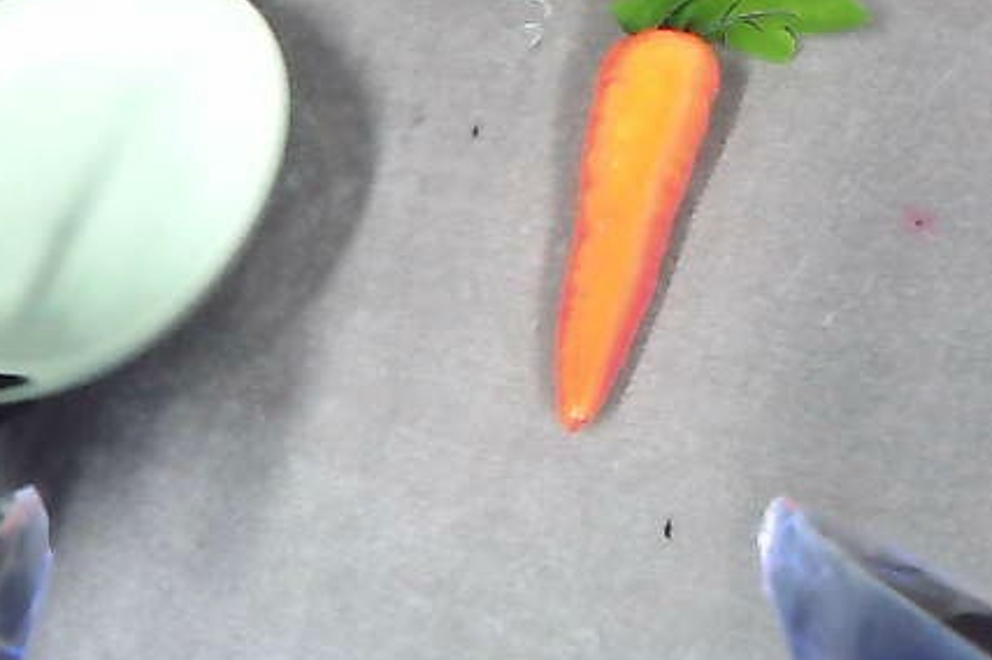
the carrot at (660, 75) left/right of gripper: right
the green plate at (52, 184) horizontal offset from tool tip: left 14.5 cm
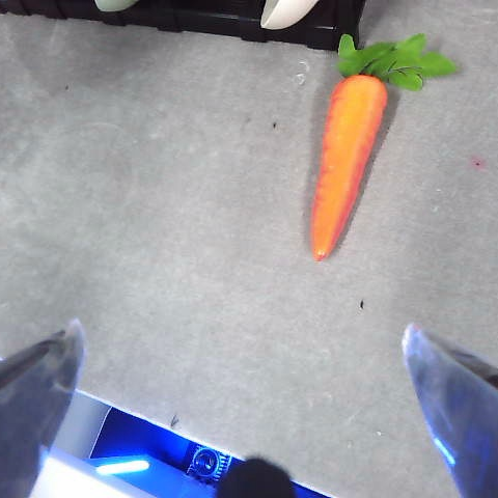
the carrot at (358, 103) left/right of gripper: right
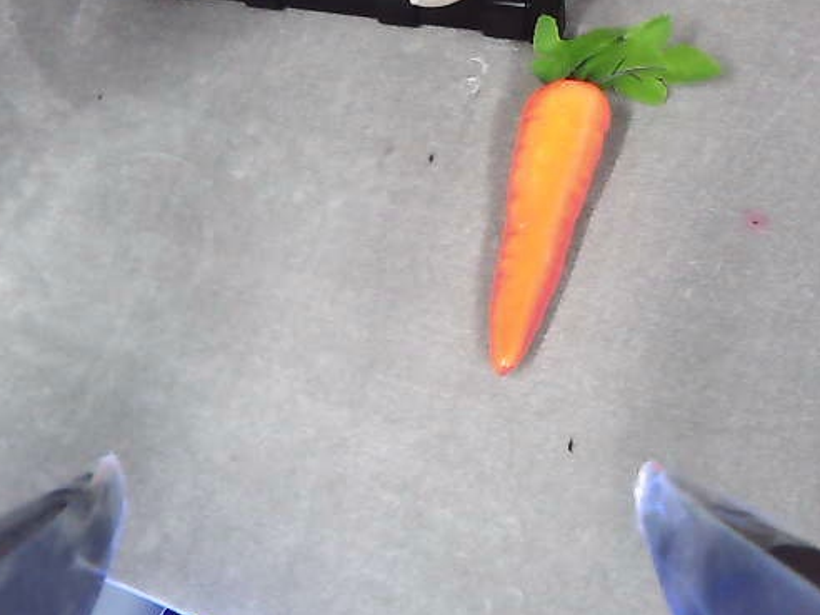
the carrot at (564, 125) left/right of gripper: right
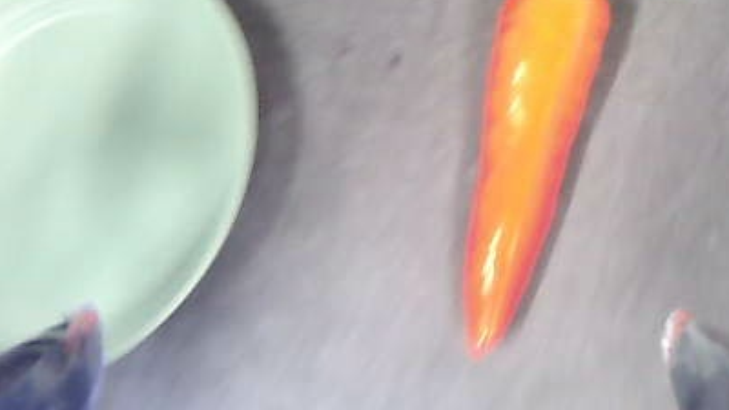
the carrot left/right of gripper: right
